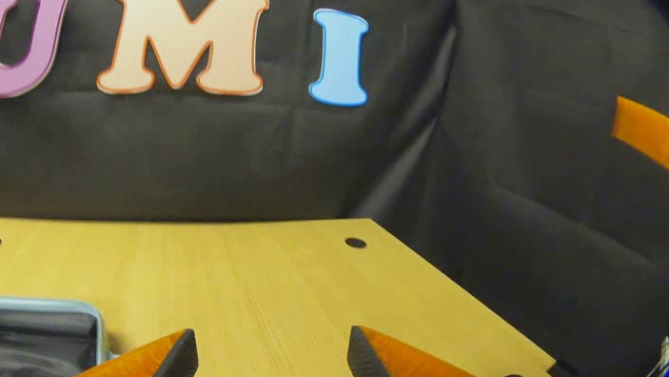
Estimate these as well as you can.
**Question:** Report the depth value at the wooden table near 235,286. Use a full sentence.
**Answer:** Seen from the camera, the wooden table near 235,286 lies at a depth of 463 millimeters.

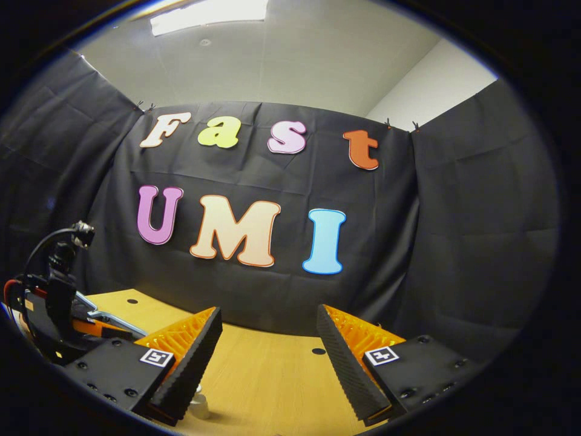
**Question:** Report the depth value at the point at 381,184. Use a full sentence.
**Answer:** Seen from the camera, the point at 381,184 lies at a depth of 874 millimeters.

